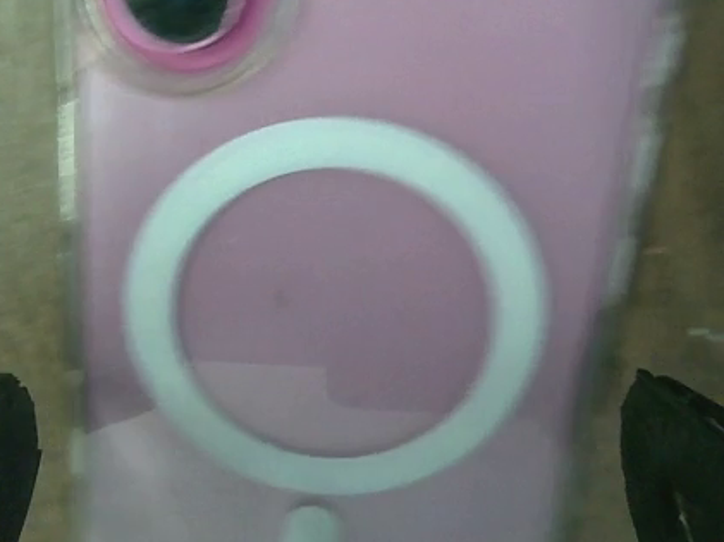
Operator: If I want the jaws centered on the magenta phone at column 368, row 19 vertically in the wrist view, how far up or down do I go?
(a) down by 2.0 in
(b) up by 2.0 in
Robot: b
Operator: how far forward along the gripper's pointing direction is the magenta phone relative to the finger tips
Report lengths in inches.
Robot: 0.7 in
